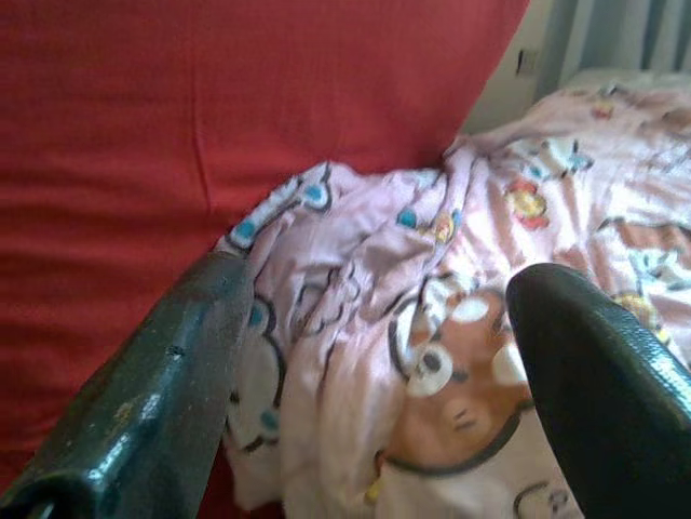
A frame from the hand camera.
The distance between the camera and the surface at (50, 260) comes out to 0.382m.
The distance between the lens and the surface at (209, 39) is 0.389m.
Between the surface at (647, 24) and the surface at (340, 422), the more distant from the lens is the surface at (647, 24).
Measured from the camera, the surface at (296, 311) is 0.544m away.
